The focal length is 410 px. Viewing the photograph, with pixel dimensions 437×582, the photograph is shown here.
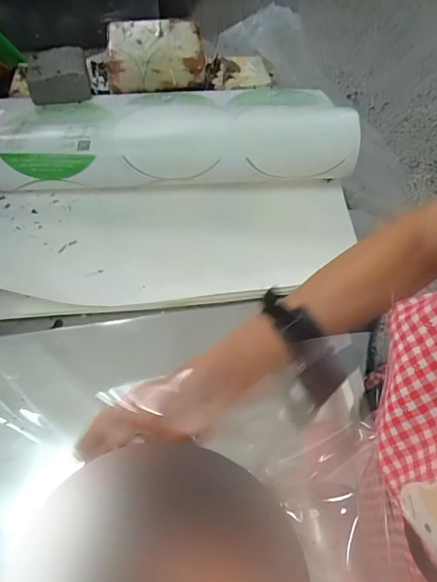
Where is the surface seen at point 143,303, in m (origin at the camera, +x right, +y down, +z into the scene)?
(-0.088, 0.015, 0.476)

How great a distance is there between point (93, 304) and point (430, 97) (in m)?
1.849

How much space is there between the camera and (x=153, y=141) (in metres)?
0.538

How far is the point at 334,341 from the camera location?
1.239 ft

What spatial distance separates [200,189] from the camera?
55.1 cm

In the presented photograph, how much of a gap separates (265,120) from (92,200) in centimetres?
25.8

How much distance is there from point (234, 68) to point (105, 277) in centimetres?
43.6

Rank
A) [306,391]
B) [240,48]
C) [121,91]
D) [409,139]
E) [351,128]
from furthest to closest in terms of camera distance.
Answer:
1. [409,139]
2. [240,48]
3. [121,91]
4. [351,128]
5. [306,391]

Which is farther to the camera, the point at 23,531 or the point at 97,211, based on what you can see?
the point at 97,211

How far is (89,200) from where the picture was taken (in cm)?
54.5

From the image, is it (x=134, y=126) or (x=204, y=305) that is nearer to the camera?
(x=204, y=305)

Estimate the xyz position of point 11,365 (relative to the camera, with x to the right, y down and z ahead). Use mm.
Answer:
(-226, 81, 444)

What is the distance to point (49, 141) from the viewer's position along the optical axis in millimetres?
536

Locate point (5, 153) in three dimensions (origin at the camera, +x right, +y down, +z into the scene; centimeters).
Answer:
(-27.4, -17.8, 52.5)

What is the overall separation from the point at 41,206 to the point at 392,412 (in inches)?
19.50

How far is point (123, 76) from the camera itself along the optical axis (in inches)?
23.96

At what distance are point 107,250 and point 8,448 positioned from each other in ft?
0.806

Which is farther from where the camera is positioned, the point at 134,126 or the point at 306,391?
the point at 134,126

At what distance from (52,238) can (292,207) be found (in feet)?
1.066

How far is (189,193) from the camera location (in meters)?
0.544

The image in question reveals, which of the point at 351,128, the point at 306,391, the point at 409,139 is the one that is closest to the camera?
the point at 306,391

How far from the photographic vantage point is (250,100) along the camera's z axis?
1.992 ft

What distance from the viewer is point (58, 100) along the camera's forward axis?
599 mm
